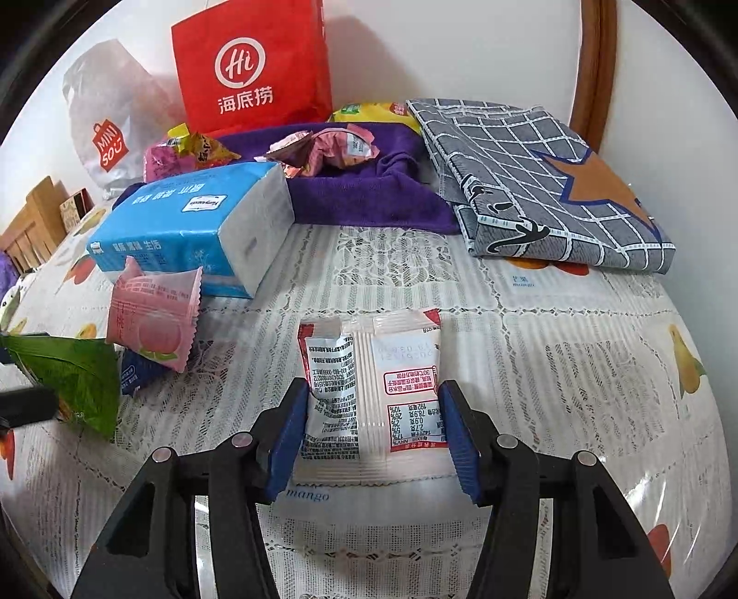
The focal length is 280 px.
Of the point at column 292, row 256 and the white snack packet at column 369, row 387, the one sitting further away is the point at column 292, row 256.
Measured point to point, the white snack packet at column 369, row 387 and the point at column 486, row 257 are 5.2 inches apart.
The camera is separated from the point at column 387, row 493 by 3.7 inches.
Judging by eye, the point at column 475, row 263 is 7.2 inches from the camera.
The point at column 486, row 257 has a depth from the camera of 7.3 inches.
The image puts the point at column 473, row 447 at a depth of 2.9 inches.
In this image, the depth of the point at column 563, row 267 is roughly 7.1 inches.
